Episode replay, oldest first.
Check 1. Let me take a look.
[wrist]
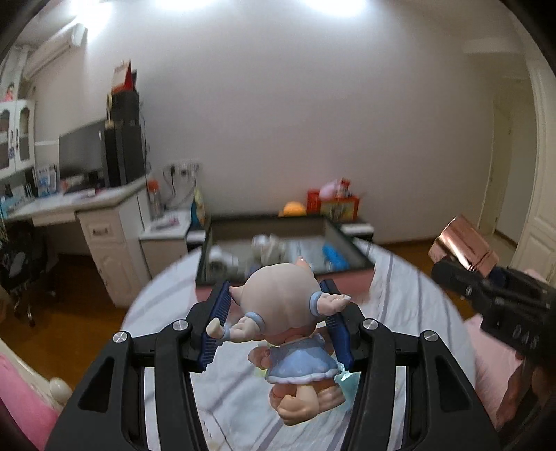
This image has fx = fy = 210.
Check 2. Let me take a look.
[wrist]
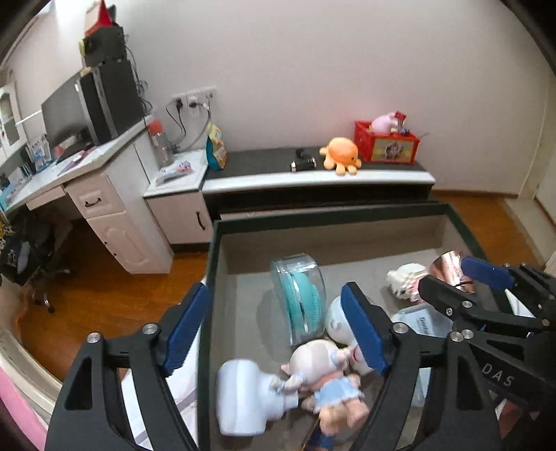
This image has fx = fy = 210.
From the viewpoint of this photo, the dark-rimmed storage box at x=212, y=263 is 0.17 m away.
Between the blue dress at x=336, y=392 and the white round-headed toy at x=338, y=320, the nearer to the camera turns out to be the blue dress.
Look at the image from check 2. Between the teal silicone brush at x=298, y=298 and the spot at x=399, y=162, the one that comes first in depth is the teal silicone brush at x=298, y=298.
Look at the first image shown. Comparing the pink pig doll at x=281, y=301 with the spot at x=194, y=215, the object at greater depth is the spot at x=194, y=215.
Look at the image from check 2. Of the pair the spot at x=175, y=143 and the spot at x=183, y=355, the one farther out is the spot at x=175, y=143.
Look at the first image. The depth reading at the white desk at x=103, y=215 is 0.82 m.
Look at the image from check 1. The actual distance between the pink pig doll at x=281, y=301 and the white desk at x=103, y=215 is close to 1.12 m.
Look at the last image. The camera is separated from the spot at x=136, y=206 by 0.81 m.
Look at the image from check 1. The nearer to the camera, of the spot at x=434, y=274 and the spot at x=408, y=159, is the spot at x=434, y=274.
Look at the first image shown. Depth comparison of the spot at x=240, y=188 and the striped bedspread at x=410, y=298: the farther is the spot at x=240, y=188.
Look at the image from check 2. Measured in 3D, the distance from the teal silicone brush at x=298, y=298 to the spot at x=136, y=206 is 0.92 m.
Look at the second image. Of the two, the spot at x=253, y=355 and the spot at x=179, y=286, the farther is the spot at x=179, y=286.
